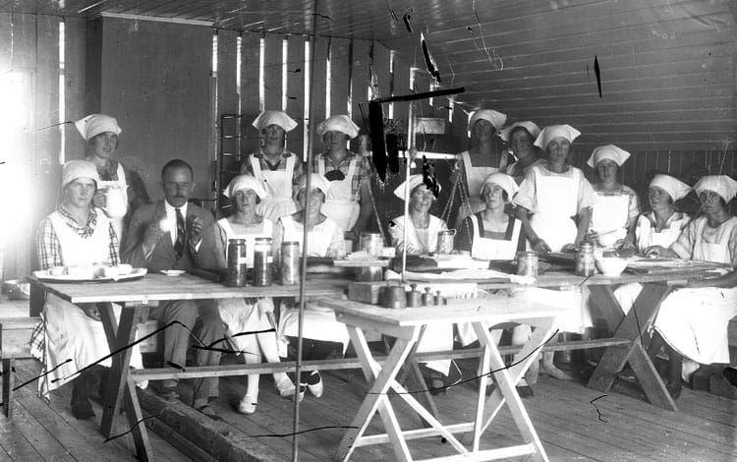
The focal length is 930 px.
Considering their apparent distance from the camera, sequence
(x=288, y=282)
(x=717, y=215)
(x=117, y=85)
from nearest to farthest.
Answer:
(x=288, y=282)
(x=717, y=215)
(x=117, y=85)

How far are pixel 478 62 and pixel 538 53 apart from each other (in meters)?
0.71

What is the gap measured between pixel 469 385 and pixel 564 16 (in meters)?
2.54

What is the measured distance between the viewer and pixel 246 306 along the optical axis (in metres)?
5.20

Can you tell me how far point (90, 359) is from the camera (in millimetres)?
4645

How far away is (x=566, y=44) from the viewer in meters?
6.51

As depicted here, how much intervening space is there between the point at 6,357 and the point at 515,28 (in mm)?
4042

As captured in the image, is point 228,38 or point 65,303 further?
point 228,38

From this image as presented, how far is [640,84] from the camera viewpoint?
21.6ft

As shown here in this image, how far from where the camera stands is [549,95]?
7254 mm

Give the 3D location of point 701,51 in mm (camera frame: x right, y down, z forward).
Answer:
(2123, -1145, 5918)

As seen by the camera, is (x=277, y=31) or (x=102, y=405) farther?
(x=277, y=31)

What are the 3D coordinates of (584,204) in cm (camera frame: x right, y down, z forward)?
(153, -18, 657)

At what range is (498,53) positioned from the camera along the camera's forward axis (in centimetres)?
704

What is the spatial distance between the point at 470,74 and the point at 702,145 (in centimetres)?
191

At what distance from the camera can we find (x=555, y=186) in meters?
6.55

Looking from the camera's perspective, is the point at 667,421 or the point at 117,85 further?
the point at 117,85

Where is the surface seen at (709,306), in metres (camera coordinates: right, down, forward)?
(2.12, 0.47, 5.76)

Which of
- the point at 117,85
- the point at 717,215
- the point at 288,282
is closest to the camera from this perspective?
the point at 288,282

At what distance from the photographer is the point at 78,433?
4480mm

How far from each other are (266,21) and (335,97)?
1.12 meters

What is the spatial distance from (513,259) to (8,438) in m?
2.96

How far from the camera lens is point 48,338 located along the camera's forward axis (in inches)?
182
